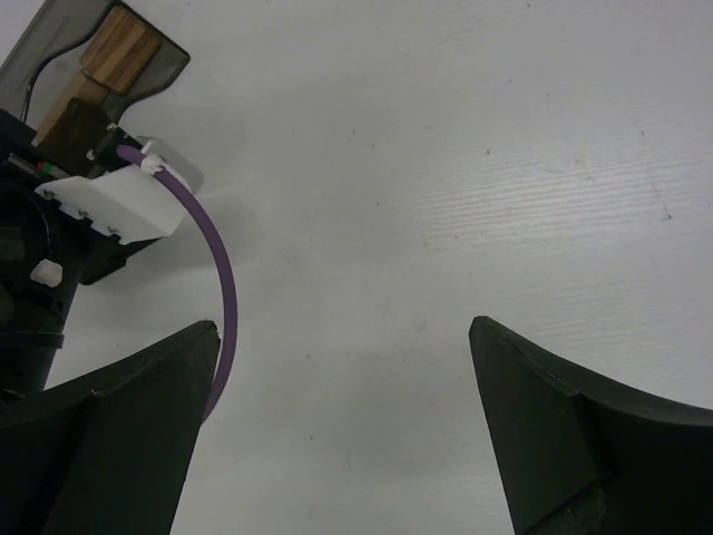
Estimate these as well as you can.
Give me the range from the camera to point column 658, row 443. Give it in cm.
about 5.6 cm
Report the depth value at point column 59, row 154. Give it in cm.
about 38.2 cm
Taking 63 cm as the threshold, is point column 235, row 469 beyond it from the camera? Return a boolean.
false
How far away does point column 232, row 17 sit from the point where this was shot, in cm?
about 36.7 cm
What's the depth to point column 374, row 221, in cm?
about 33.3 cm
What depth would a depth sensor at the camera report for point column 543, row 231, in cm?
about 30.3 cm
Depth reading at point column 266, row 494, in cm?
about 35.3 cm
